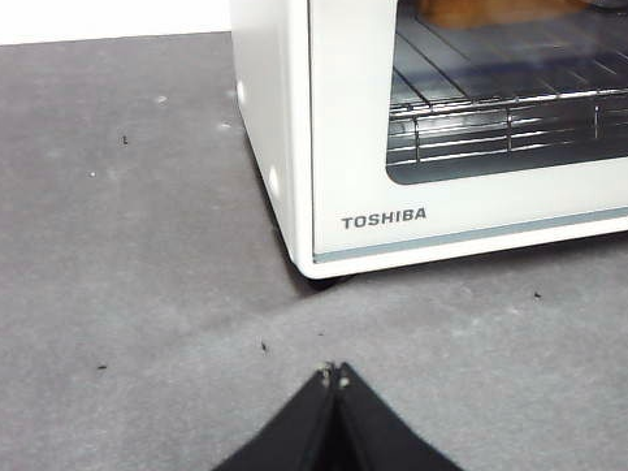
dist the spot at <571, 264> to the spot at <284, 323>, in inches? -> 6.4 inches
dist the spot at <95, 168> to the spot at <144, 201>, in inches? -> 2.4 inches
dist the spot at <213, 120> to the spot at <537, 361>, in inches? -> 12.7 inches
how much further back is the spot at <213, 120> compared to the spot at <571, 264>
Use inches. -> 6.3 inches
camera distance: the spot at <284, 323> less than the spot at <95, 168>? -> yes
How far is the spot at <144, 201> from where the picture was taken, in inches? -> 15.1 inches
